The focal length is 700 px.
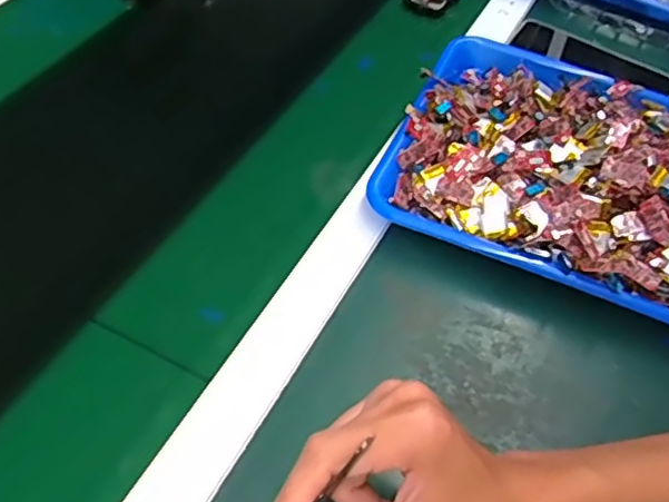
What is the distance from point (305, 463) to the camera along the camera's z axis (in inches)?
11.90

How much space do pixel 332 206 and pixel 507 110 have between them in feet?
0.565

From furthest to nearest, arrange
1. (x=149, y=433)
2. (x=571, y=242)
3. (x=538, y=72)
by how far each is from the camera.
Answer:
(x=538, y=72), (x=571, y=242), (x=149, y=433)

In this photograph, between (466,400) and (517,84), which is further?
(517,84)

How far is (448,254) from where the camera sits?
0.497 m

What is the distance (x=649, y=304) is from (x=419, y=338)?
15.8 cm

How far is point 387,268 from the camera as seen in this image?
49.9 cm

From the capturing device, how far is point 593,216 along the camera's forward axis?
0.479m

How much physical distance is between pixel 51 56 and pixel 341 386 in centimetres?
51.3

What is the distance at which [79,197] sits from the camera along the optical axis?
3.657ft

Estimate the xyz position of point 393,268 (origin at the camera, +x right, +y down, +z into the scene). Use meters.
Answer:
(0.043, 0.013, 0.500)

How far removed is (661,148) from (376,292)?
0.251m

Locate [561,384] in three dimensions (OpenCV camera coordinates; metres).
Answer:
(0.151, 0.089, 0.457)

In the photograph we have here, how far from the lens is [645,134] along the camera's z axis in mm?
525

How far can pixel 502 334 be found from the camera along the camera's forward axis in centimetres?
47.5

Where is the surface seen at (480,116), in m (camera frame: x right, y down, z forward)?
(0.122, -0.113, 0.574)

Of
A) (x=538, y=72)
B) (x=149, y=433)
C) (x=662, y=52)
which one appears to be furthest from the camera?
(x=662, y=52)

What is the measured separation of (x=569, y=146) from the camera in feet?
1.802

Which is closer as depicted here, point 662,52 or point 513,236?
point 513,236

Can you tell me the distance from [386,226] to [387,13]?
0.294 metres

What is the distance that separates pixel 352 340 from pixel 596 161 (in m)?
0.229

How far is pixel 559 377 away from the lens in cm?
45.9
